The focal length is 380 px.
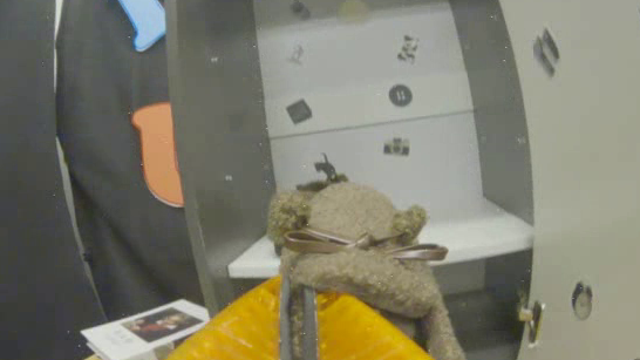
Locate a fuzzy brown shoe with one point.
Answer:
(365, 244)

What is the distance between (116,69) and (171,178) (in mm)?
403

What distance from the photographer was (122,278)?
3.089 ft

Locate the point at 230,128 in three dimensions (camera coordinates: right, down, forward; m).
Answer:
(-0.115, -0.075, 0.474)

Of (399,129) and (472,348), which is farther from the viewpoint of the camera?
(399,129)

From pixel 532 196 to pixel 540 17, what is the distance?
0.750ft

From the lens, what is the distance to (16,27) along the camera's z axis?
29.21 inches

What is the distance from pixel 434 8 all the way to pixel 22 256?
3.841 ft

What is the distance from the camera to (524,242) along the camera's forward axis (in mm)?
378

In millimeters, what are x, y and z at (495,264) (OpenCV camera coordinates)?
(294, 171, 573)

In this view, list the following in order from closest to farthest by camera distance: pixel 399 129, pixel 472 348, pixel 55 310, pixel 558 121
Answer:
pixel 558 121, pixel 472 348, pixel 399 129, pixel 55 310

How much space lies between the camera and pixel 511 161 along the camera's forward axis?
0.45 m

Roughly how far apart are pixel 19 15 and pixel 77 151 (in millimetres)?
525

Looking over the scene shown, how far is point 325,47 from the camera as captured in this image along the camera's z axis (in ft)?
2.00

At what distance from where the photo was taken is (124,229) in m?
0.92

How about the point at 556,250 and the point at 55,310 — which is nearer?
the point at 556,250

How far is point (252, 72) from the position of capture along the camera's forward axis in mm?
579

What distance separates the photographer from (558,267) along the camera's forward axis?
304 mm

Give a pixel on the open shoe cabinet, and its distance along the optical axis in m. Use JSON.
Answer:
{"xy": [349, 41], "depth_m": 0.602}
